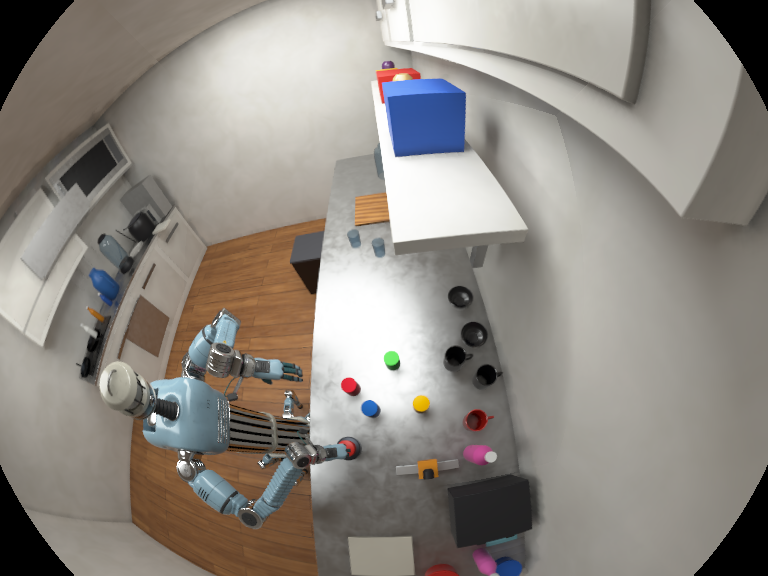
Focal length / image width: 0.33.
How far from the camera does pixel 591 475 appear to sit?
1.075 ft

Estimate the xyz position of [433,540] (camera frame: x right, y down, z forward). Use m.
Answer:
(0.190, 0.970, 0.621)

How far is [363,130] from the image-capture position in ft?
7.385

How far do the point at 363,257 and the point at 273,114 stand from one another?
6.286 ft

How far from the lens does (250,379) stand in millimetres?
2055

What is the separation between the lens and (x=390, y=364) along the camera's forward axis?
0.993 meters

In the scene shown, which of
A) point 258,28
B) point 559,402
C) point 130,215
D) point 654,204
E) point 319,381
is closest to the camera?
point 654,204

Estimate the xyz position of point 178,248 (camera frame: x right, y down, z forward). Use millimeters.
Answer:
(-2794, -537, 2648)

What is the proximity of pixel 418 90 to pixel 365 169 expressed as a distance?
5.103 feet

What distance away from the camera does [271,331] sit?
2.324 meters

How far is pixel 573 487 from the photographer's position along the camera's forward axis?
380mm

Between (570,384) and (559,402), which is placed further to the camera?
(559,402)

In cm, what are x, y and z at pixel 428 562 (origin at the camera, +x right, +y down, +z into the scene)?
(17.2, 106.3, 56.0)

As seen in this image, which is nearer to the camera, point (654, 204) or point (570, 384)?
point (654, 204)

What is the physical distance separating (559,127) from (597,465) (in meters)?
0.747

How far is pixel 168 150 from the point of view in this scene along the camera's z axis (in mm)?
1941

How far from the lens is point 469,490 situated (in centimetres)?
64.4

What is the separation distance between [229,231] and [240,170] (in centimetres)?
107.8

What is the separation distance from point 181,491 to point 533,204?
3.423 metres

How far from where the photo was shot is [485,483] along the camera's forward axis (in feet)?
2.269

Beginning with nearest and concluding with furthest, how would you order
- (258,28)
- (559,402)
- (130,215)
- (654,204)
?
(654,204) < (559,402) < (258,28) < (130,215)

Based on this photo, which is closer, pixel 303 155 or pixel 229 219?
pixel 303 155

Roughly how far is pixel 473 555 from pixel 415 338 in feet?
3.314
